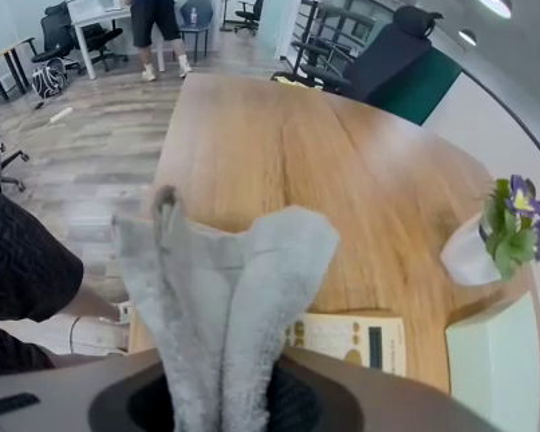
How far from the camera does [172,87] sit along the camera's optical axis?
5.251ft

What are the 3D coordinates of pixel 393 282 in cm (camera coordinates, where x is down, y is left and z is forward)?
(6.9, -13.8, 20.5)

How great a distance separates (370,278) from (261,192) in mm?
143

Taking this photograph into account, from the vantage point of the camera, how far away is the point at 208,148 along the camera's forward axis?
0.737 feet

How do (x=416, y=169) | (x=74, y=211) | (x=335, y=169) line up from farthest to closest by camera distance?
(x=74, y=211), (x=416, y=169), (x=335, y=169)

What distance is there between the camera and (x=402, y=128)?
18.18 inches

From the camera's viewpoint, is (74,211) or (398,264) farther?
(74,211)

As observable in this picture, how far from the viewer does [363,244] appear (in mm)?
217

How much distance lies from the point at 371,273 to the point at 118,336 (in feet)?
2.954

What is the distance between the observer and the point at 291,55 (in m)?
2.721

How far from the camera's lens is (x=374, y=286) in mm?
195

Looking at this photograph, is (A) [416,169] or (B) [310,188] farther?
(A) [416,169]

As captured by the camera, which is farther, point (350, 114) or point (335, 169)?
point (350, 114)

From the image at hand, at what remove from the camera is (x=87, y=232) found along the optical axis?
2.424ft

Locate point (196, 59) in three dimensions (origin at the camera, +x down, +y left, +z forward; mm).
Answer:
(-1917, 803, 2051)

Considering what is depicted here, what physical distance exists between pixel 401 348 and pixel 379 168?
0.254 meters

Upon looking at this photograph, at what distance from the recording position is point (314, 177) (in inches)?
9.74

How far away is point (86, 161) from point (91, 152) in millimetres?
90

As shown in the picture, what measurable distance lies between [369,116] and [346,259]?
373mm

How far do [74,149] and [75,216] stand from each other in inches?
23.63

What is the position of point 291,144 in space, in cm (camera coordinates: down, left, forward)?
(-9.6, -3.0, 27.0)

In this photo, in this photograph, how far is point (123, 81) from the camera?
1.534m

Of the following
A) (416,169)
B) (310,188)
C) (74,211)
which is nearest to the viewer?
(310,188)
